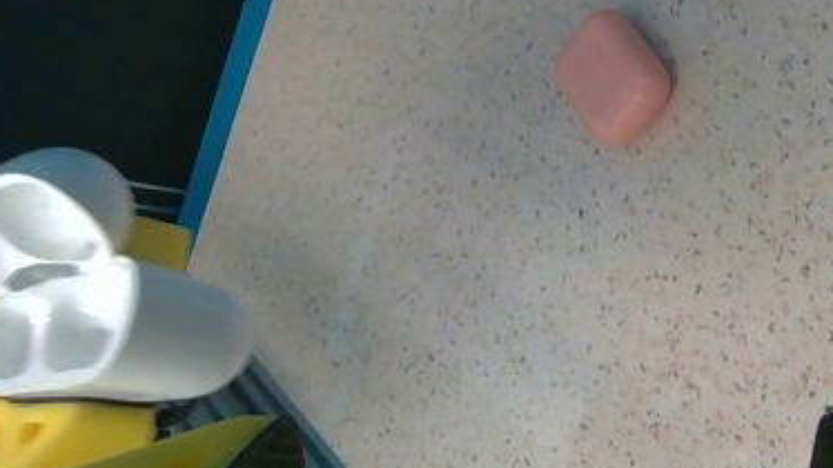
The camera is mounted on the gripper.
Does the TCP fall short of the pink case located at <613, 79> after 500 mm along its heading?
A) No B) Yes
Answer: A
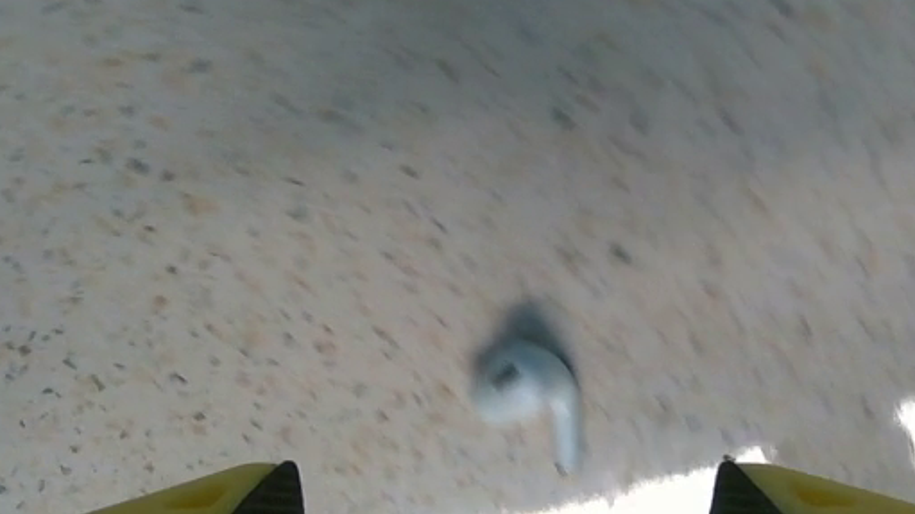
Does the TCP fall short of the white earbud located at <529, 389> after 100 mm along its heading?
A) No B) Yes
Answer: A
